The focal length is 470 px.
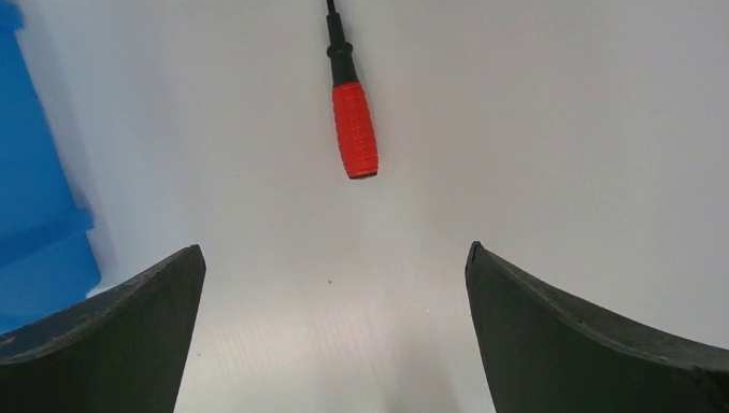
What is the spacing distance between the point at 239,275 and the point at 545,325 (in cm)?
25.6

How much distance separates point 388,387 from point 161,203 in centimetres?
20.5

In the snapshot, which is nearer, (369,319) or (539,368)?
(539,368)

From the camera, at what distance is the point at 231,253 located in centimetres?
31.5

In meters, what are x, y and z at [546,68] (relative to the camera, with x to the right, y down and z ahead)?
(0.110, -0.083, 0.285)

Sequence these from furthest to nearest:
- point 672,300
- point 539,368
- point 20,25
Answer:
point 672,300
point 20,25
point 539,368

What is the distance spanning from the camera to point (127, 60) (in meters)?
0.289

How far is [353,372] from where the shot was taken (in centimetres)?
33.1

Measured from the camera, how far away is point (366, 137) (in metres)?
0.277

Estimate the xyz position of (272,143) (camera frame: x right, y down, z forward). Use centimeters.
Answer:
(-6.0, -4.1, 29.8)

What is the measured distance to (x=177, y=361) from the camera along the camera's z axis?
0.402 feet

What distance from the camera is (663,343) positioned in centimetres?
7.8

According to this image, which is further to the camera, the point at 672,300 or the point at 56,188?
the point at 672,300

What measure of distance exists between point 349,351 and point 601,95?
0.233m

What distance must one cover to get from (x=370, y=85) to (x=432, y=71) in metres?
0.039

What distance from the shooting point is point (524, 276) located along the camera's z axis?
118 mm

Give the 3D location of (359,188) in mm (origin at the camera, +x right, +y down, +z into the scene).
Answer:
(-4, -12, 303)

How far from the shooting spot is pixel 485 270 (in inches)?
5.16

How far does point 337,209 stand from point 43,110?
0.208 meters

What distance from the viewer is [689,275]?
1.017ft

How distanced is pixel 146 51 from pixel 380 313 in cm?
23.1

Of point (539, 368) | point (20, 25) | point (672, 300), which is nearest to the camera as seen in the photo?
point (539, 368)

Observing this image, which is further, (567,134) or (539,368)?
(567,134)
